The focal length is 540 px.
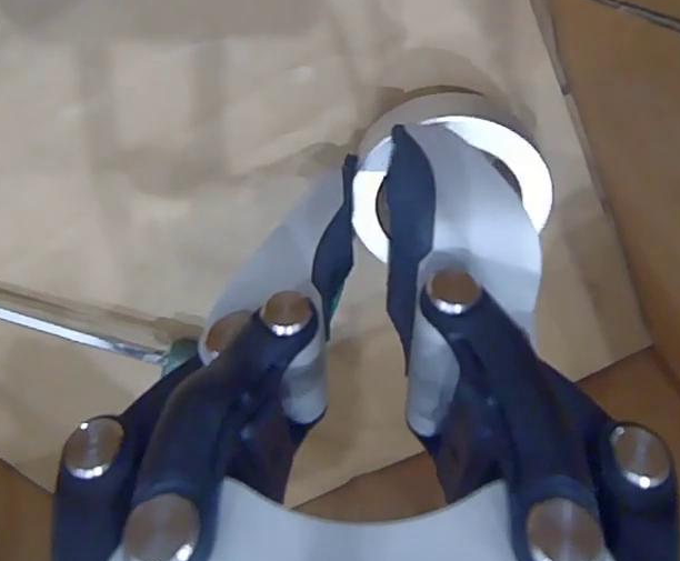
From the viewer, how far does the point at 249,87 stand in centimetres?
12.3

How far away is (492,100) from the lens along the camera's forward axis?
0.130 m

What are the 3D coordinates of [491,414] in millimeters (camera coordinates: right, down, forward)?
(20, 18, 75)

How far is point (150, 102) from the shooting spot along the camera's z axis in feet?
0.406

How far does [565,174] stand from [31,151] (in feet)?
0.466

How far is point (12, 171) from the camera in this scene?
13.3 cm

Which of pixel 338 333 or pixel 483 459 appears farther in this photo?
pixel 338 333

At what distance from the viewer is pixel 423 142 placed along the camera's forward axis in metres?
0.108

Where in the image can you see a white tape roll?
[518,166]

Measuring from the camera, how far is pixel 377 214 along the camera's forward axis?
14.1 cm

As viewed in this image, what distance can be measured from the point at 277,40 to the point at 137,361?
110mm

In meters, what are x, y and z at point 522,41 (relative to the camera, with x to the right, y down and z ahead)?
(0.046, -0.060, 0.123)

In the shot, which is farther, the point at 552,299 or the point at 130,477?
the point at 552,299

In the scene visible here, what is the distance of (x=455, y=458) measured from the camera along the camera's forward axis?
0.085 m

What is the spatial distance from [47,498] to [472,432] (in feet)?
0.634

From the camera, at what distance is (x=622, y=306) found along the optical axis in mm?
185

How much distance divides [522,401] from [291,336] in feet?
0.114

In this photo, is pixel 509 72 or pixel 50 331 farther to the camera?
pixel 50 331
